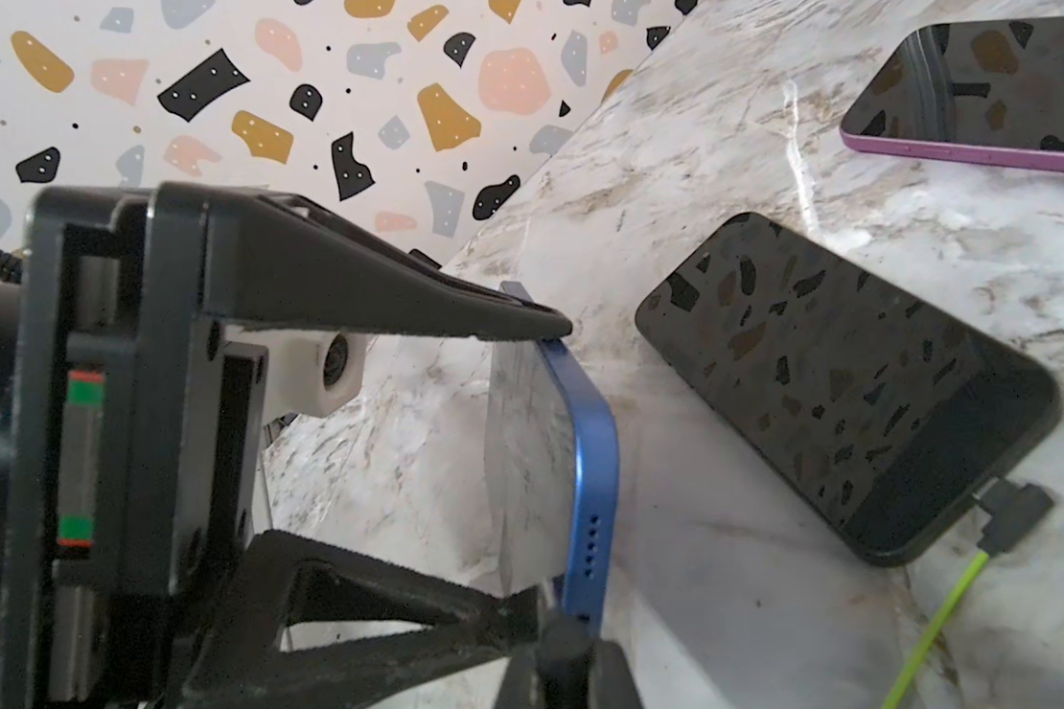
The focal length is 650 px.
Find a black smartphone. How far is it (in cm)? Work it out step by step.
Position in the image: (884, 404)
Endpoints: (759, 452), (915, 297)
Span in the image = sqrt((915 - 759)^2 + (452 - 297)^2) = 220 px
True span ≈ 7.0 cm
Distance = focal length * true span / span in the image = 650 * 7.0 / 220 = 20.7 cm
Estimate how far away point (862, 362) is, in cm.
21.0
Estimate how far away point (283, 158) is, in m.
0.467
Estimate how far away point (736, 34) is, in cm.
42.4
